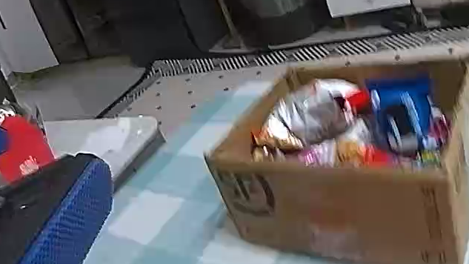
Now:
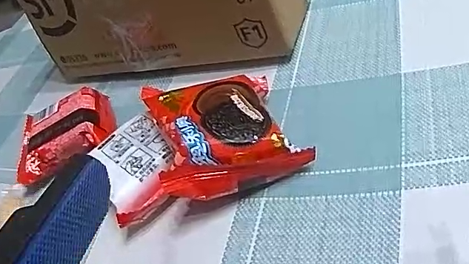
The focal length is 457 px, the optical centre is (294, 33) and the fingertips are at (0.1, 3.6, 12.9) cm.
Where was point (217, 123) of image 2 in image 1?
out of view
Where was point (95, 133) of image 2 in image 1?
out of view
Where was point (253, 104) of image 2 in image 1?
out of view
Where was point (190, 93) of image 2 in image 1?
out of view
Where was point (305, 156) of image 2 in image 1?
out of view
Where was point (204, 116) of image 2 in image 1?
out of view
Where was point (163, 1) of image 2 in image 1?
[364, 225]
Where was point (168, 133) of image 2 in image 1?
out of view
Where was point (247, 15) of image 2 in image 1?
[434, 246]
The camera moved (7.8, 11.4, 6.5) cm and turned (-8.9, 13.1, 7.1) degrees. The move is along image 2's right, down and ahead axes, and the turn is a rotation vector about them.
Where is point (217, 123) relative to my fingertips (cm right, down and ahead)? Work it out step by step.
Same point in image 1: out of view, so can't triangulate
Depth ≈ 21.7 cm
Right of the camera = (x - centre x) × depth / focal length = (217 - 294) × 21.7 / 457 = -3.7 cm
Down from the camera = (y - centre y) × depth / focal length = (123 - 33) × 21.7 / 457 = 4.3 cm
Offset = (right, down, depth) - fingertips = (-3.7, 4.3, 21.7) - (0.1, 3.6, 12.9) = (-3.8, 0.7, 8.8) cm
Would the fingertips close on that exact spot? no
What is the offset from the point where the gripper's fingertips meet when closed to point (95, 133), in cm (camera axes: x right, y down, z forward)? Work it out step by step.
Same point in image 1: out of view, so can't triangulate
Depth ≈ 27.2 cm
Right of the camera ≈ -12.9 cm
Down from the camera ≈ 6.5 cm
Offset = (right, down, depth) - fingertips = (-12.9, 6.5, 27.2) - (0.1, 3.6, 12.9) = (-13.0, 2.9, 14.3) cm
Would the fingertips close on that exact spot? no
